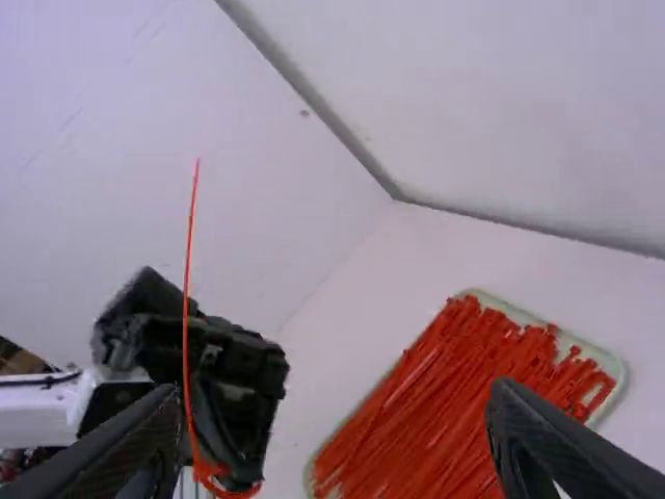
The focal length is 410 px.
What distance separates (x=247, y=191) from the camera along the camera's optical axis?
897mm

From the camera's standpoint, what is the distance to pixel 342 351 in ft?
2.44

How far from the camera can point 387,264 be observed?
2.768ft

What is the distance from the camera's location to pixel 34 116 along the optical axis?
73.4 centimetres

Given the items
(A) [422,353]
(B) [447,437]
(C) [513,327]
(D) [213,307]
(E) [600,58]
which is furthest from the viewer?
(D) [213,307]

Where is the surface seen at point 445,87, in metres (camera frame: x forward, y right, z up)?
(0.549, 0.151, 0.225)

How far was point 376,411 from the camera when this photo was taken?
1.885 feet

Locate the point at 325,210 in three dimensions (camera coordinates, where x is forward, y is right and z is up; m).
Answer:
(0.968, -0.019, 0.104)

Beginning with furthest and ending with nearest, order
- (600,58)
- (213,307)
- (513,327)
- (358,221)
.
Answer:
1. (358,221)
2. (213,307)
3. (513,327)
4. (600,58)

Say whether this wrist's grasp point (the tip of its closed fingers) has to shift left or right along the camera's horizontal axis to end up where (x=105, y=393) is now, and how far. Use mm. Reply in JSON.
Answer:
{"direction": "left", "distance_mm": 143}

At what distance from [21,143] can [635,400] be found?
3.227 feet

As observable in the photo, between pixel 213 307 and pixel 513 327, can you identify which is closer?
pixel 513 327

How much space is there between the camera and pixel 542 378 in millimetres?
437

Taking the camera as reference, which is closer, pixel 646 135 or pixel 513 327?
pixel 646 135

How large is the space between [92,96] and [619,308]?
0.90 meters

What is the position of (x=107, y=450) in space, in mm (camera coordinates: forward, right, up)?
(65, -36, -31)

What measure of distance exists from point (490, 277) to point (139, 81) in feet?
2.40

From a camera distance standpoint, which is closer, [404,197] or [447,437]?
[447,437]

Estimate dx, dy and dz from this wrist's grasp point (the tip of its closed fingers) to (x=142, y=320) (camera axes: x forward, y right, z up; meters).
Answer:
(0.180, -0.130, -0.010)

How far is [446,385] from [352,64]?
0.53 meters

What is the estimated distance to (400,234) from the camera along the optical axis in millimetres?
892

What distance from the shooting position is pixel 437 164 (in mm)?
740

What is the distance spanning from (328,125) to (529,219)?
0.49m

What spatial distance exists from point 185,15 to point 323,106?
32.4cm

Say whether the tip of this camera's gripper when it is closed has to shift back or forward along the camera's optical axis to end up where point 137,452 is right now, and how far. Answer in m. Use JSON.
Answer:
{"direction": "back", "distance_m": 0.021}

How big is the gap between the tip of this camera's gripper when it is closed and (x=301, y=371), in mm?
726

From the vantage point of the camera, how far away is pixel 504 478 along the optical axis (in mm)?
86
